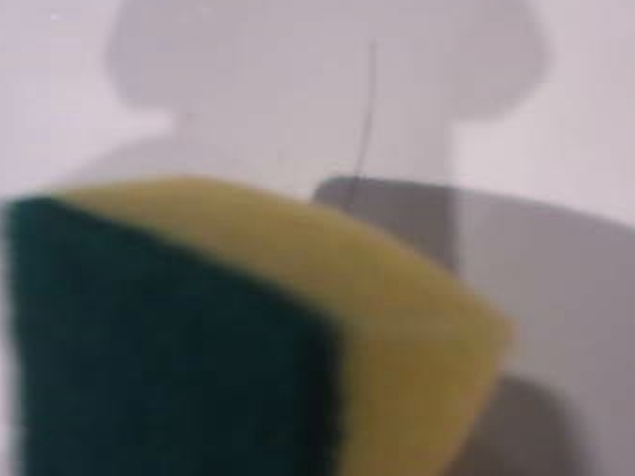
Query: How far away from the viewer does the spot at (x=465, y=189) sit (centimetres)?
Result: Close to 14.7 centimetres.
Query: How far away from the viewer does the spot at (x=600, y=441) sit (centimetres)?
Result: Close to 13.0 centimetres.
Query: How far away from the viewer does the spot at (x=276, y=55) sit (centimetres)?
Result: Close to 17.0 centimetres.
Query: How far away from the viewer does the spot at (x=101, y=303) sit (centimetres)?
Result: Close to 10.7 centimetres.
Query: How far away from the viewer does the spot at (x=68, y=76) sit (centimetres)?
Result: Close to 19.3 centimetres.
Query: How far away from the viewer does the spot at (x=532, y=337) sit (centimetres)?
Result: Close to 13.7 centimetres.
